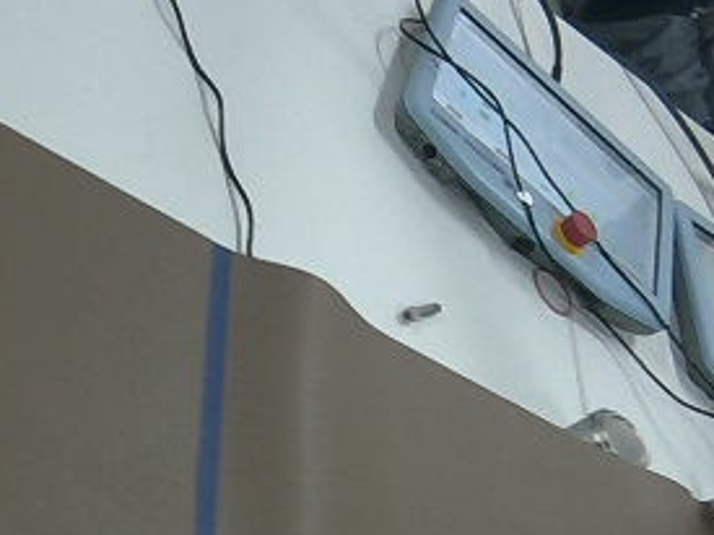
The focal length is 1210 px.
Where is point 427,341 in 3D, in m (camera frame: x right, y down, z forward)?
(0.049, 0.052, 0.854)

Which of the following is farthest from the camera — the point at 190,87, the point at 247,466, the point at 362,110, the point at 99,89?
the point at 362,110

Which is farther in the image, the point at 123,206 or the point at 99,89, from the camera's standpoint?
the point at 99,89

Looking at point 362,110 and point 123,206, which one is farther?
point 362,110

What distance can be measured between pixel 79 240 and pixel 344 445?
0.157 m

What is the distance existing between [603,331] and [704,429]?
0.129 m

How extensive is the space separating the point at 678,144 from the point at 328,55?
2.057ft

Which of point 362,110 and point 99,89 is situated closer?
point 99,89

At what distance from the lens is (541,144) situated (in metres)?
1.094

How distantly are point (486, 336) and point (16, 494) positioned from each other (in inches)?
20.87

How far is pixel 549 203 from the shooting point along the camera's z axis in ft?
3.356

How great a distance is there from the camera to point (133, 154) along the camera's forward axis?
0.747 m

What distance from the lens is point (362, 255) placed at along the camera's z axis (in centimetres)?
85.7

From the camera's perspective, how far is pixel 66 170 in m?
0.543

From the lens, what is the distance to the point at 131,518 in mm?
459

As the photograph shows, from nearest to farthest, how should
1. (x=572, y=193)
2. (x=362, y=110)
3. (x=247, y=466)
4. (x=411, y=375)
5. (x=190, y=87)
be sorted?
1. (x=247, y=466)
2. (x=411, y=375)
3. (x=190, y=87)
4. (x=362, y=110)
5. (x=572, y=193)

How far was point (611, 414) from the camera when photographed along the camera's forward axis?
2.849 ft

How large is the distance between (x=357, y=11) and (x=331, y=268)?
12.12 inches

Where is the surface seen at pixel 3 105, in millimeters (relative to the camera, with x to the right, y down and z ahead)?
(-203, -93, 693)

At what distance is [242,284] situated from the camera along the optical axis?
58.3cm

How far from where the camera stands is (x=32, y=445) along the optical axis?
447 mm

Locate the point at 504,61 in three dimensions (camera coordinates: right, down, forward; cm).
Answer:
(13.4, -18.6, 114.0)

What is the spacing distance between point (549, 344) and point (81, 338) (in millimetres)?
541
